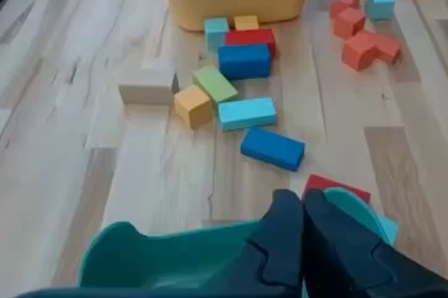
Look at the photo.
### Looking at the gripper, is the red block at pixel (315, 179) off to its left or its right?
Right

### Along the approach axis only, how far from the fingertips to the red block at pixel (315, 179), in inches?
About 9.9 inches

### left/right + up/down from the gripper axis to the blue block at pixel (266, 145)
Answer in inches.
Left by 0.2 inches, then down by 3.4 inches

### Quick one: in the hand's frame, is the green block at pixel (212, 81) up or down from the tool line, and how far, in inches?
Down by 1.4 inches

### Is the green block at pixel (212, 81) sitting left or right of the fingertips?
Left

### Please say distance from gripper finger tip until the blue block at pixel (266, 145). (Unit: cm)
About 29.6 centimetres

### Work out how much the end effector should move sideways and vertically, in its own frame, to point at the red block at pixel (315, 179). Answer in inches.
Right by 1.6 inches, then down by 4.3 inches

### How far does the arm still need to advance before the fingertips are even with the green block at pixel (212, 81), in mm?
About 362 millimetres

